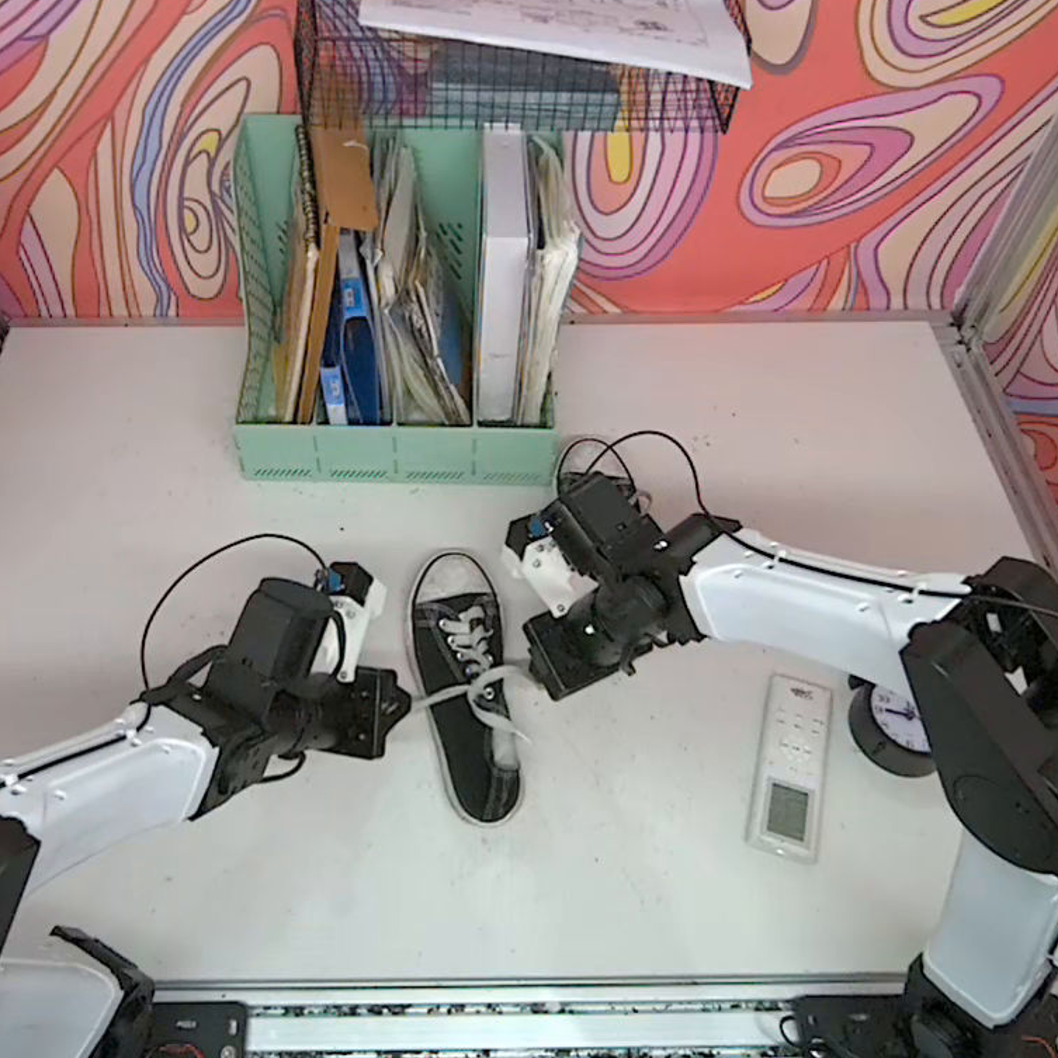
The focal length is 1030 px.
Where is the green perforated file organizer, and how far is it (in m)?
(266, 448), 1.040 m
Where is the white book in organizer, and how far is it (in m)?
(493, 403), 1.101 m
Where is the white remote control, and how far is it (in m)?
(786, 788), 0.858 m
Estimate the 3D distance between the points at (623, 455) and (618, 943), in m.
0.452
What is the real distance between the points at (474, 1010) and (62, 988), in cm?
33.6
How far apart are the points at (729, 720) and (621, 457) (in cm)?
27.8
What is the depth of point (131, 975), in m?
0.659
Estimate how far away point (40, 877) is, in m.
0.493
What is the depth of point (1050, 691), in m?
0.527
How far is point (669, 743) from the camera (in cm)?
90.2
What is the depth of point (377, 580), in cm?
84.5
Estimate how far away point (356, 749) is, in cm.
78.7
